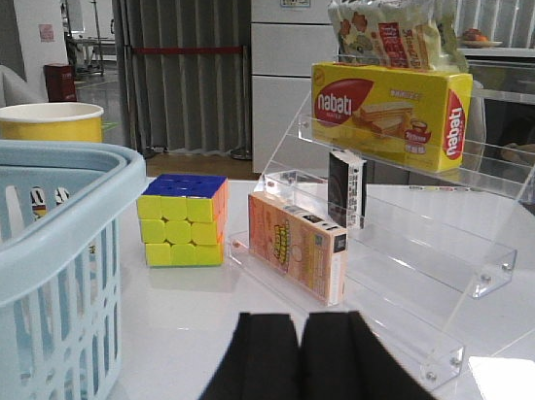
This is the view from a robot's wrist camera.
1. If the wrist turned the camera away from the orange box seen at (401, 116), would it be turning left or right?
left
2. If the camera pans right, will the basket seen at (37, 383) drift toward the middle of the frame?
no
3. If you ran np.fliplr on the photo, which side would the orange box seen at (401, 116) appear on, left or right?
left
